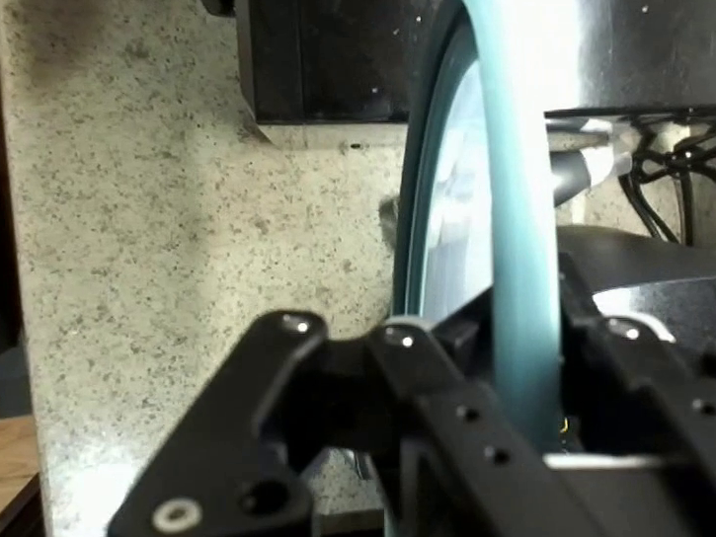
Q1. Please report the distance between the lens and the silver-and-black box-shaped microwave at pixel 360,28.
A1. 13.9 inches.

Q2. How far is pixel 270,275 from me, looking through this camera?
A2. 25.5 inches.

Q3. I'd like the distance from the camera to pixel 582,171.
A3. 24.2 inches.

Q4. need distance the silver-and-black box-shaped microwave at pixel 360,28 to pixel 163,72
A4. 12.6 inches.

Q5. Which one's nearer, pixel 698,309 or pixel 30,169?
A5. Pixel 698,309.

Q6. Please report the distance between the lens and pixel 50,465.
A6. 25.8 inches.

Q7. Straight-line distance, pixel 94,293 to pixel 50,465?
A7. 6.1 inches.

